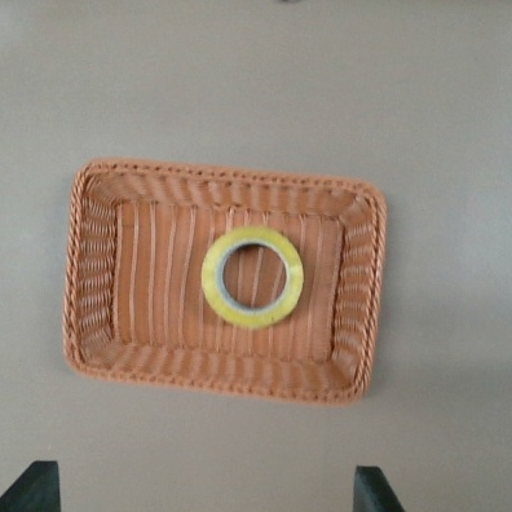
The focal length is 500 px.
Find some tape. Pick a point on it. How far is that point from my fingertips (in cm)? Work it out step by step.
Where the fingertips would meet: pixel (208, 493), depth ≈ 16.4 cm
Tape: pixel (252, 277), depth ≈ 60.5 cm
Forward = object depth − fingertip depth = 60.5 − 16.4 = 44.1 cm
Right of the fingertips ≈ 2.6 cm
Down from the fingertips ≈ -9.5 cm
Straight-line distance = √(forward² + right² + down²) = √(44.1² + 2.6² + (-9.5)²) = 45.2 cm
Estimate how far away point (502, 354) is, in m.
0.595
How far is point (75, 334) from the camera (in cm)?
56.6
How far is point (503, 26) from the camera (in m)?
0.573
